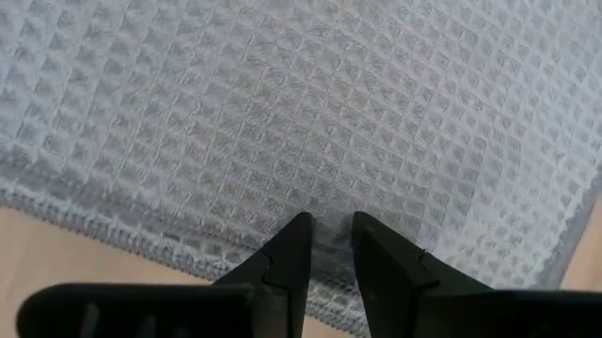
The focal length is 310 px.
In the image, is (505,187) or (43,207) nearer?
(43,207)

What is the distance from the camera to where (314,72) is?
106mm

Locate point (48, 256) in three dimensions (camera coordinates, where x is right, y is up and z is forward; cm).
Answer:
(-8.0, -2.7, 9.5)

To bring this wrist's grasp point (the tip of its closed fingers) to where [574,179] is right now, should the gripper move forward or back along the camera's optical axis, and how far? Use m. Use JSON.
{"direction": "forward", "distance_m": 0.024}

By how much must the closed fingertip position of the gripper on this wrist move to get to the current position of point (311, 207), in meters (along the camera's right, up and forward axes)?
(-0.007, 0.006, 0.001)

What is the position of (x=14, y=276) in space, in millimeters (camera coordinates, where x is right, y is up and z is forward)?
(-89, -32, 93)

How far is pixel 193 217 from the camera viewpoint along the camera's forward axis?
0.103 metres

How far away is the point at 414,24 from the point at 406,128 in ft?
0.125

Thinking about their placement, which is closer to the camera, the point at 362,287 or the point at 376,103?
the point at 362,287

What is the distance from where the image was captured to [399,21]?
4.35 inches

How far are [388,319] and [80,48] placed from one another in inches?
4.47

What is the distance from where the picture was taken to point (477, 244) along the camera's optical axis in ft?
0.414

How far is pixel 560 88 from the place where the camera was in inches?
5.00

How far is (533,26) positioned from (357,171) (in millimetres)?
94

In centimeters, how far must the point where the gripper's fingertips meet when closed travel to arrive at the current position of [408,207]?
3.2

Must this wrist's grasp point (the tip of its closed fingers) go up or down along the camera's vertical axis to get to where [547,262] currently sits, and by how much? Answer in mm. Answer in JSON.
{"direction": "down", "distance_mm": 22}

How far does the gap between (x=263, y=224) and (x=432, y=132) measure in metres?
0.072

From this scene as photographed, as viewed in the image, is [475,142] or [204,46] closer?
[204,46]

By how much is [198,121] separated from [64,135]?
0.039 meters

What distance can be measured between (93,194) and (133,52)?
4.6cm

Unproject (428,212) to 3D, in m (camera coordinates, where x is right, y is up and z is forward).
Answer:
(0.049, -0.016, 0.120)

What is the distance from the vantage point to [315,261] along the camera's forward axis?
0.112 meters

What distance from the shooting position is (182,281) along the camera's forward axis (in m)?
0.104

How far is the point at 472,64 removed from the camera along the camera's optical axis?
117 mm

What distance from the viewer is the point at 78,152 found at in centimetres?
9.2
